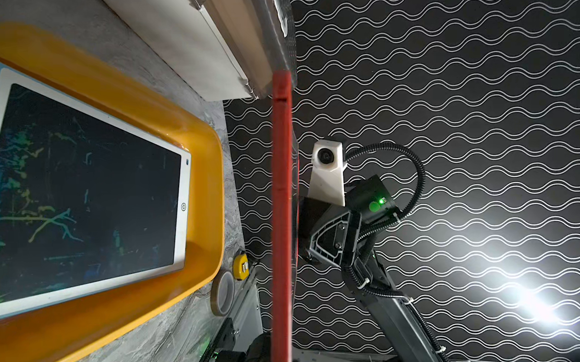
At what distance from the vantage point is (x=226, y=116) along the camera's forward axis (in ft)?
2.269

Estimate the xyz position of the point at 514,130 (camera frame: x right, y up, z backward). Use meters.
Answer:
(0.517, 0.110, -0.578)

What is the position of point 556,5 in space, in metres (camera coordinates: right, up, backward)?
(0.568, 0.351, -0.525)

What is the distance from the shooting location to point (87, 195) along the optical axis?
0.249 metres

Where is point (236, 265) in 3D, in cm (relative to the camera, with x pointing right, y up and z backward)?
(-14.2, -20.6, -65.8)

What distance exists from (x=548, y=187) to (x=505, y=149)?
0.409 ft

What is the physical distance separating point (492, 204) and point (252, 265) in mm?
649

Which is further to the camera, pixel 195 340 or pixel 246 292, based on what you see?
pixel 246 292

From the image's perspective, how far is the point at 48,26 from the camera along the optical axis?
0.238m

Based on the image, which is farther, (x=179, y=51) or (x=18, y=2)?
(x=179, y=51)

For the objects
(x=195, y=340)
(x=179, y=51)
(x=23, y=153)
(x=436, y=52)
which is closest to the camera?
(x=23, y=153)

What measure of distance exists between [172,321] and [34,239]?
276 mm

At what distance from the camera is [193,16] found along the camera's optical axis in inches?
11.81

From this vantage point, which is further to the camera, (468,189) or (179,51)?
(468,189)

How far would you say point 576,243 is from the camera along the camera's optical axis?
0.593 m

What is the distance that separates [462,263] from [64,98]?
826 millimetres

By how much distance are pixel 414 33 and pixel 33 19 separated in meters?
0.674

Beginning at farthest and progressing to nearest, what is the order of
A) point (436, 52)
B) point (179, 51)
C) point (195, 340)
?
point (436, 52) > point (195, 340) > point (179, 51)

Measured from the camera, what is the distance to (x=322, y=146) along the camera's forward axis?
0.347 meters

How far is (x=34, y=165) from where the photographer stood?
0.668 ft

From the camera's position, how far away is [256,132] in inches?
26.98

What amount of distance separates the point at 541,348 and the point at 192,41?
1014 mm

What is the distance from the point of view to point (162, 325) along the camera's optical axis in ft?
1.300
